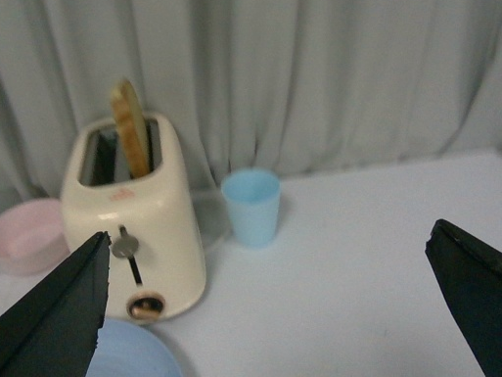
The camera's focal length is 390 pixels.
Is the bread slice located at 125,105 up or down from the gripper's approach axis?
down
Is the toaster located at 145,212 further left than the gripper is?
yes
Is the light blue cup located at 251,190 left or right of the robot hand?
right
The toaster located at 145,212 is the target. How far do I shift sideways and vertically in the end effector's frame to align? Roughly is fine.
left: 8 centimetres; down: 17 centimetres
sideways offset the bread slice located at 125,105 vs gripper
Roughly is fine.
left: 11 centimetres
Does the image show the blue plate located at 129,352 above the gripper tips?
no
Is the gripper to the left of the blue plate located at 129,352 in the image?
no
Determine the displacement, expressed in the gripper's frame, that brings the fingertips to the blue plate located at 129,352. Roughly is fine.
left: 10 centimetres; down: 30 centimetres; forward: 16 centimetres
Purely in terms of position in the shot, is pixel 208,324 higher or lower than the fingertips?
lower
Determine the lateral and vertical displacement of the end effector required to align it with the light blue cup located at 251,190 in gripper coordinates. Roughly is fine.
right: 3 centimetres; down: 25 centimetres
